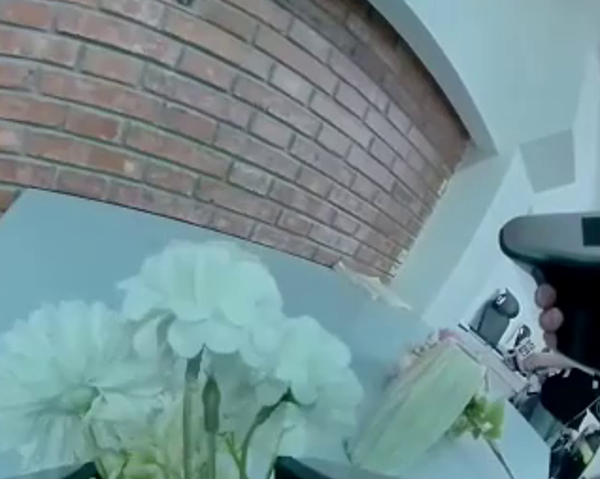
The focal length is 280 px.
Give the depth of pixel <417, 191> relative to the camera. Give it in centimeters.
Approximately 109.3 cm.
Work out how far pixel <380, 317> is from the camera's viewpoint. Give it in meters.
Approximately 0.710 m.
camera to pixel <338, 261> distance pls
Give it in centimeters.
Approximately 99.7 cm.
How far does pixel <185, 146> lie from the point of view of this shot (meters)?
Approximately 0.577 m.
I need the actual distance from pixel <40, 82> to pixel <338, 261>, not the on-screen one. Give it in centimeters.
Approximately 92.1 cm.
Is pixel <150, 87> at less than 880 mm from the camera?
Yes.
